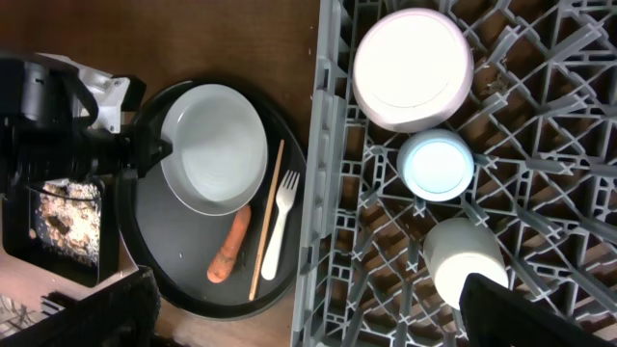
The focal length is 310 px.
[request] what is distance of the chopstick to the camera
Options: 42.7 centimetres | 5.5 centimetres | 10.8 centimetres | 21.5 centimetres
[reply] 42.7 centimetres
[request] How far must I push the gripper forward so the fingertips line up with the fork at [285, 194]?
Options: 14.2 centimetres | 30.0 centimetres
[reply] 30.0 centimetres
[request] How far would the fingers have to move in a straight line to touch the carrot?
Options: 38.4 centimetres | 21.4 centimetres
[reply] 38.4 centimetres
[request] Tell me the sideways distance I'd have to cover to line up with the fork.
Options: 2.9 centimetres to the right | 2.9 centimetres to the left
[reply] 2.9 centimetres to the left
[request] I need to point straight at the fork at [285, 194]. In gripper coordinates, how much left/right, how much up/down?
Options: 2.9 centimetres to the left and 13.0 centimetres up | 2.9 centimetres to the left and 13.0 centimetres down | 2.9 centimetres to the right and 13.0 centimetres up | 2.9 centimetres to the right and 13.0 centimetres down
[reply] 2.9 centimetres to the left and 13.0 centimetres down
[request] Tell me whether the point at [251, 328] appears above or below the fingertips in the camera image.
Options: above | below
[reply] below
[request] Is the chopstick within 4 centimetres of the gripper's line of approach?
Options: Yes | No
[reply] No
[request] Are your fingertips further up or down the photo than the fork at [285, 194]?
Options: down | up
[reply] down
